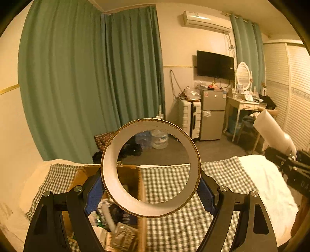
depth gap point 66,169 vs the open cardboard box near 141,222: 29.2cm
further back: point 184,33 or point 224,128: Point 224,128
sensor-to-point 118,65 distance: 164.7cm
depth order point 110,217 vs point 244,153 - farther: Point 244,153
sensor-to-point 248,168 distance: 40.8cm
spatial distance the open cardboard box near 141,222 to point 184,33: 210.7cm
